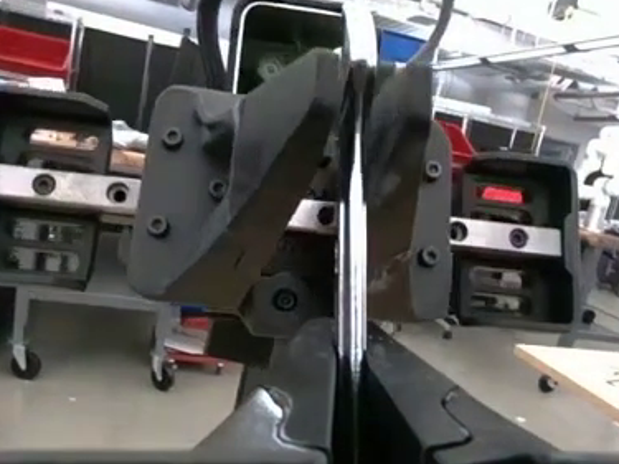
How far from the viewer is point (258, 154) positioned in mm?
112

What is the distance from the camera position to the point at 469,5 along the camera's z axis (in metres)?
4.479

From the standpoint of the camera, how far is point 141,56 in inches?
141.51

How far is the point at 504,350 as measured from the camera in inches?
146.21

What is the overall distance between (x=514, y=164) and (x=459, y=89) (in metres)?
5.123

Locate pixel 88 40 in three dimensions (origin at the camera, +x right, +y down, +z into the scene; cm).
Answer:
(-148.7, -128.4, 353.0)

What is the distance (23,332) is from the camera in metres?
2.120

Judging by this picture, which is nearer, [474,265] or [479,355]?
[474,265]

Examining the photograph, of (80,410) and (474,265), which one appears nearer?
(474,265)

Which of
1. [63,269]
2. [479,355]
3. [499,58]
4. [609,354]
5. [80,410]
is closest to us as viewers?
[63,269]

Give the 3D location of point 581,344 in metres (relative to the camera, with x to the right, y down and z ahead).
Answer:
(1.636, 0.677, 3.211)

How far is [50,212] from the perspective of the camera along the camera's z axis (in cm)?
15.7

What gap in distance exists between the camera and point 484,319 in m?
0.176

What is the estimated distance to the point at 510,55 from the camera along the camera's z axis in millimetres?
4851

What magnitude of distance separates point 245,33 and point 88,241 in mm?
94

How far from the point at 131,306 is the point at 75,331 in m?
0.627

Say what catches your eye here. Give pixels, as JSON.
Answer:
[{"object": "wrench", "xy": [349, 246]}]

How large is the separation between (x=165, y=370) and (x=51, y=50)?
2.271 metres
